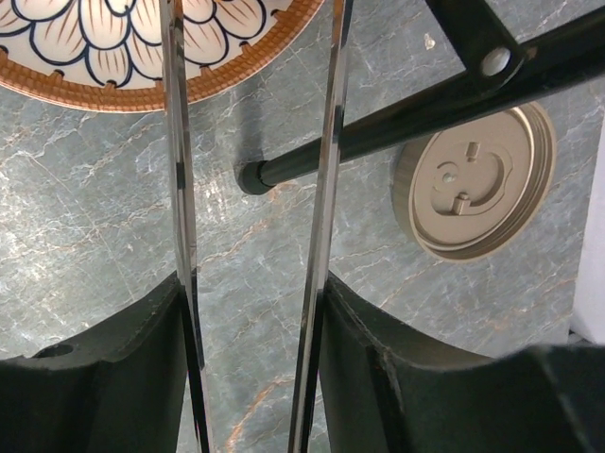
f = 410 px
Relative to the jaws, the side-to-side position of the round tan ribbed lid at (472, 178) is 15.2 centimetres to the right.
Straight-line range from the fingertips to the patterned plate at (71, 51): 12.5 centimetres.
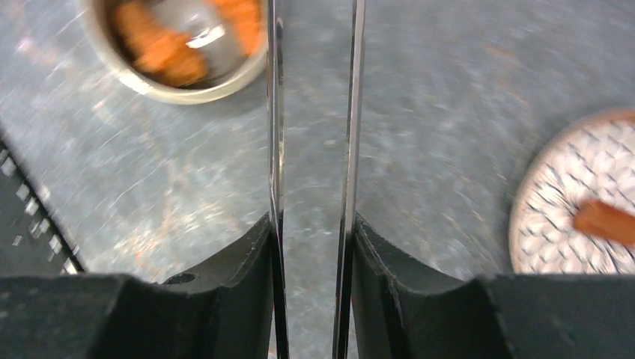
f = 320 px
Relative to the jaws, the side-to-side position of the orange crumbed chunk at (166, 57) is 9.5 centimetres to the left.
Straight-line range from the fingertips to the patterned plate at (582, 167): 30.2 centimetres.
